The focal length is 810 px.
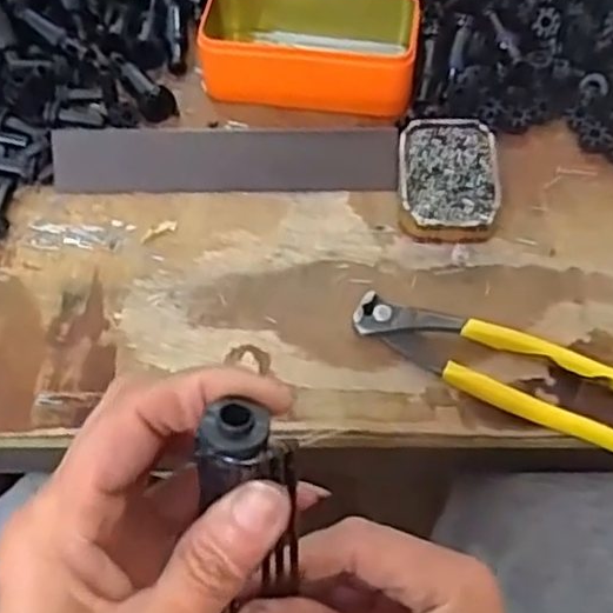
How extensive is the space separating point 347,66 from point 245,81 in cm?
7.2

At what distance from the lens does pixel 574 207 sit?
0.509 metres

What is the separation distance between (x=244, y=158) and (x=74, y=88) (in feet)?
0.419

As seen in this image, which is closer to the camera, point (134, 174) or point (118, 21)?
point (134, 174)

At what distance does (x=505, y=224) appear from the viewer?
504 millimetres

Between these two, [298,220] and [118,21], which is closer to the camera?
[298,220]

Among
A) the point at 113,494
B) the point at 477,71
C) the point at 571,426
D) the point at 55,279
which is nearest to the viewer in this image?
the point at 113,494

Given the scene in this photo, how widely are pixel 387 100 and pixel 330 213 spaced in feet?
0.286

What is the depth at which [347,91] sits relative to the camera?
0.540 meters

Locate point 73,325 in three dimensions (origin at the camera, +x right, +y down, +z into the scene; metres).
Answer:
(-0.134, 0.011, 0.469)

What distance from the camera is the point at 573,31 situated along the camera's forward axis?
54.3cm

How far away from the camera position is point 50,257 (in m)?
0.494

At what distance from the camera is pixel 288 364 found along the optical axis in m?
0.452

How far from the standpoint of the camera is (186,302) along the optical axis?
47.5 centimetres

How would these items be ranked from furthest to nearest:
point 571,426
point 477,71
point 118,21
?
point 118,21 → point 477,71 → point 571,426

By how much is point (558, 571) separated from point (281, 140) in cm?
30.9

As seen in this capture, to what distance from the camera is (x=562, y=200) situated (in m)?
0.512

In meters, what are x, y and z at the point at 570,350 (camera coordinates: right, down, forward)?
(0.147, 0.024, 0.447)

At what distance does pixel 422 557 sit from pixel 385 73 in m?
0.341

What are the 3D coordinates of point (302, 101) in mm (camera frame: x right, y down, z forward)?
(-2, -138, 552)

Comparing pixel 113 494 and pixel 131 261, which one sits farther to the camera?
pixel 131 261

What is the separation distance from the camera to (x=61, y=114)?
0.549 metres

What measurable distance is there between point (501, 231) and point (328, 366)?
0.473 ft
